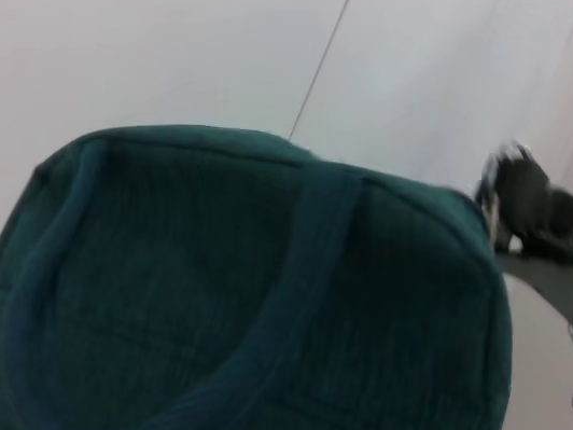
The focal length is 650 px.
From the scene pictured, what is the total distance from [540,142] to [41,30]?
1180 mm

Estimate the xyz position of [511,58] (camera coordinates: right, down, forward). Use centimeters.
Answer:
(37.4, -26.1, 112.5)

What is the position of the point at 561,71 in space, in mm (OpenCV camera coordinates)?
(551, -287, 1357)

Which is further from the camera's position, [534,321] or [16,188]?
[534,321]

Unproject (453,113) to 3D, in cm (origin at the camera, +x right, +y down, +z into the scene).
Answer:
(25.5, -15.4, 102.0)

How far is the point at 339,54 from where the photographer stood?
0.735m

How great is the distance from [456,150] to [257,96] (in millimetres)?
522

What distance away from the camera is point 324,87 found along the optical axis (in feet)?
2.403

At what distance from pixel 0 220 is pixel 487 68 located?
0.820 metres

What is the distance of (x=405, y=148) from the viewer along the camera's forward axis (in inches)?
36.70

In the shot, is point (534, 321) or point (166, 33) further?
point (534, 321)

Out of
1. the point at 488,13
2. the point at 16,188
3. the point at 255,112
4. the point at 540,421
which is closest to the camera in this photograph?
the point at 16,188

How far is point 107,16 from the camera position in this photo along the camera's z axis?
1.609 ft

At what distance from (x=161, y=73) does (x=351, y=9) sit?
10.70 inches

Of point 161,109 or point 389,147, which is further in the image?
point 389,147

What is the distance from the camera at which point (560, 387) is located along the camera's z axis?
5.218 feet

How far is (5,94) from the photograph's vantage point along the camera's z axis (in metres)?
0.448

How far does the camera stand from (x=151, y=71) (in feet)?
1.764

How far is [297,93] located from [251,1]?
0.123 meters

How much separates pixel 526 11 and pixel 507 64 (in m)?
0.087

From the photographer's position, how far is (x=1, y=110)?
449 mm

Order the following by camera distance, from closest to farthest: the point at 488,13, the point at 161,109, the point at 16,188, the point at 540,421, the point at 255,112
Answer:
the point at 16,188 → the point at 161,109 → the point at 255,112 → the point at 488,13 → the point at 540,421

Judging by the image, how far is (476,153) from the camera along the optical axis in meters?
1.148
